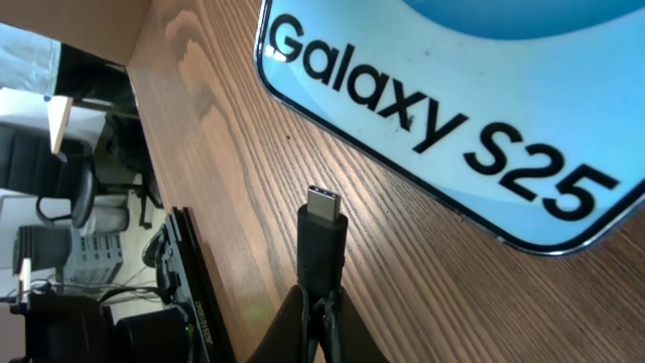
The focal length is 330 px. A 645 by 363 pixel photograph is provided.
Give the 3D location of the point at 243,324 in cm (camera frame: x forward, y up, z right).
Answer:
(30.6, -13.5, -7.2)

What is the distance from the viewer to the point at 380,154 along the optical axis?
6.1 cm

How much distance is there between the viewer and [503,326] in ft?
0.528

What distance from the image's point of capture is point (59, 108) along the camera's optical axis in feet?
5.632

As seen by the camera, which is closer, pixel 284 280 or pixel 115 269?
pixel 284 280

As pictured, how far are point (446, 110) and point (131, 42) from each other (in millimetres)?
691

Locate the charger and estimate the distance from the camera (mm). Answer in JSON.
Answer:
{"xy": [321, 227], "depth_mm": 83}

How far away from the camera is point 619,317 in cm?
13.3

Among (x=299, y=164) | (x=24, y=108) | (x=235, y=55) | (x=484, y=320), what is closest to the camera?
(x=484, y=320)

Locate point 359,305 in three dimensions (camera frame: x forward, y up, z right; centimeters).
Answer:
(22.0, -8.4, 2.7)

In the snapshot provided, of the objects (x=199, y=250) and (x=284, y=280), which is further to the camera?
(x=199, y=250)

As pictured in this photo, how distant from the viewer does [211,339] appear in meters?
0.310

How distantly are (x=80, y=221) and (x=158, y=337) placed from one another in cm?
226.4

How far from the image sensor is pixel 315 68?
0.063 meters

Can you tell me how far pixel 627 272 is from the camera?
132 mm

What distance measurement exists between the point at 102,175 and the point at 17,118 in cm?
55.8

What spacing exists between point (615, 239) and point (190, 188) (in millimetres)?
387

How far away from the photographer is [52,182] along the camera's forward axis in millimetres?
2086
